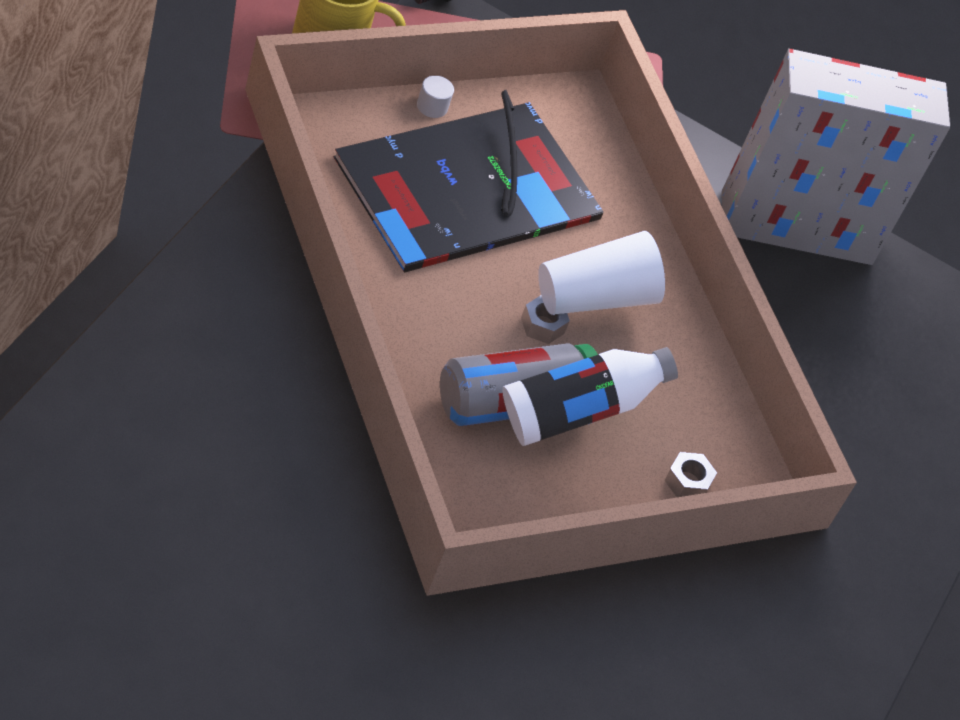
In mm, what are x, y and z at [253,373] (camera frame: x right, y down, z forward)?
(-206, 12, 2107)

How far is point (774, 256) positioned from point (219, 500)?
0.663 metres

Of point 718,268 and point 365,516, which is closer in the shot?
point 365,516

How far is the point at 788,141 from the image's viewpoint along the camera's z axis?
88.31 inches

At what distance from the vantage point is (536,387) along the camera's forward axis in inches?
80.62

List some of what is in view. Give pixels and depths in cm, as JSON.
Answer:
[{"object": "book", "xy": [464, 185], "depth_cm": 228.9}, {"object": "nut", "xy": [694, 468], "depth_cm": 214.2}]

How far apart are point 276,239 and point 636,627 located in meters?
0.512

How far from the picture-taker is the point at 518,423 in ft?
6.730

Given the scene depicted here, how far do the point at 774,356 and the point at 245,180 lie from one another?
21.09 inches

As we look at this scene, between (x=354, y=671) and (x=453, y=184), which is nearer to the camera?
(x=354, y=671)

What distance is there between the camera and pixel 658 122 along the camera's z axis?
2340mm

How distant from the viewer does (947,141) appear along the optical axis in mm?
3578

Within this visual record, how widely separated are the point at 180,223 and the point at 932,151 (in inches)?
47.81

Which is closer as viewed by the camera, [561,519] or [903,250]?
[561,519]

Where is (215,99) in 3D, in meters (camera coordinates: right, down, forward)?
(-0.373, -0.367, 3.273)

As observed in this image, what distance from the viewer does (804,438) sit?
84.38 inches

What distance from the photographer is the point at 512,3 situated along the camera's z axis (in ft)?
11.612

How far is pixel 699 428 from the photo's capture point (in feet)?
7.164
